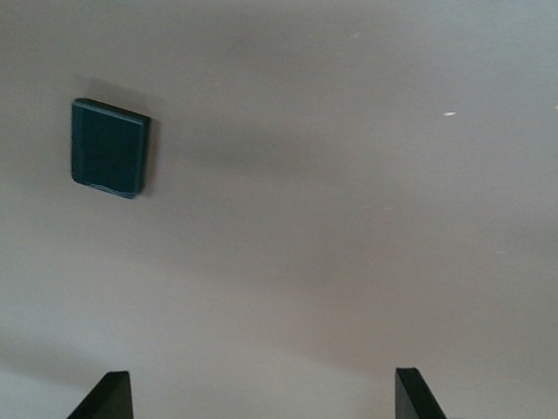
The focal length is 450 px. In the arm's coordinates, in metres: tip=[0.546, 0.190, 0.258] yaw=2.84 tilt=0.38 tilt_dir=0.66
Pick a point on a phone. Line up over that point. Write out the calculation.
Phone: pixel (109, 146)
Spot straight below the gripper: (343, 161)
Gap right in the image: about -0.219 m
Gap up in the image: about 0.009 m
Image right, in the arm's axes = (cos(yaw), sin(yaw)) = (cos(2.84), sin(2.84)) = (-0.955, 0.297)
Image up, in the arm's axes = (-sin(yaw), cos(yaw)) = (-0.297, -0.955)
Move = gap right * image right + gap up * image up = -0.219 * (-0.955, 0.297) + 0.009 * (-0.297, -0.955) = (0.206, -0.074) m
Goal = tip + move = (0.546, 0.190) + (0.206, -0.074) = (0.752, 0.116) m
Distance to move = sqrt(0.206^2 + (-0.074)^2) = 0.219 m
Lined up before moving (within 0.02 m)? 0.219 >= 0.02, so no
